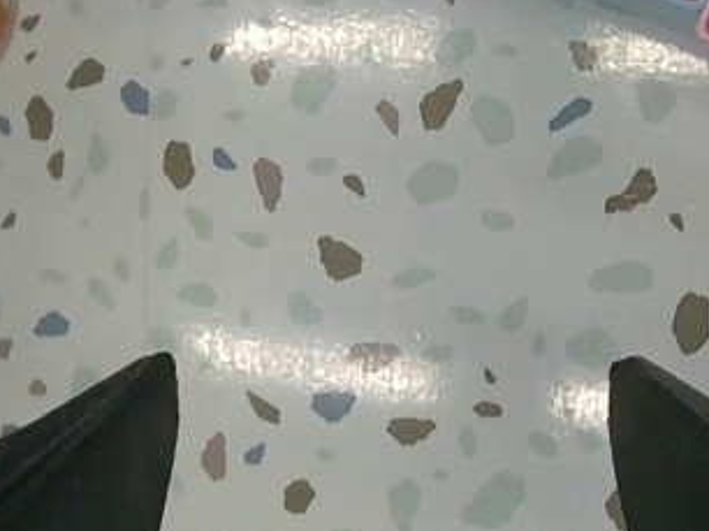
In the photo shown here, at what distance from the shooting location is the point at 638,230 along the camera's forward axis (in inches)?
11.81

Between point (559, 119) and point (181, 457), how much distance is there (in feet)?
0.677

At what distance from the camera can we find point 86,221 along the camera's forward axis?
0.387m

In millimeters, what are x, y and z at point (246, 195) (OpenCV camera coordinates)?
(-41, -27, 357)

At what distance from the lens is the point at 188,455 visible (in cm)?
38.2

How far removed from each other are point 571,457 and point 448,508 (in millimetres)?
51

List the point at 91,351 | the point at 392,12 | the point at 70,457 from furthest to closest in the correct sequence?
1. the point at 91,351
2. the point at 392,12
3. the point at 70,457

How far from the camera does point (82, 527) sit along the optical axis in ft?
0.349

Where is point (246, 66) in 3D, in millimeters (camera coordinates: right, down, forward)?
(-41, -76, 350)

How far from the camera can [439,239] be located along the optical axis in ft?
1.077

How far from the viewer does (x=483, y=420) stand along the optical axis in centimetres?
33.0

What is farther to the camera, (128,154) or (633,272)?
(128,154)

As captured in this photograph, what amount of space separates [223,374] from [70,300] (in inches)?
3.11

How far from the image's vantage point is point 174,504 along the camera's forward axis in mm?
387

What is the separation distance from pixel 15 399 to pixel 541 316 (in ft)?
0.794

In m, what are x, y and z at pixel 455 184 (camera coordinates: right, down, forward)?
(0.036, -0.029, 0.323)

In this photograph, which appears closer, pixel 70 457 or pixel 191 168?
pixel 70 457

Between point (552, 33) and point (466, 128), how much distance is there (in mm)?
43

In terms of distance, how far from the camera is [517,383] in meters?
0.323

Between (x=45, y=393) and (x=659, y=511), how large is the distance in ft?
1.114

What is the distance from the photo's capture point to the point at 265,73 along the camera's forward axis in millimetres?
347

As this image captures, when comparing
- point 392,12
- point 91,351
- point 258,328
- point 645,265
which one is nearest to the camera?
point 645,265

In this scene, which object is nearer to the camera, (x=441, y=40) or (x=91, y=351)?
(x=441, y=40)
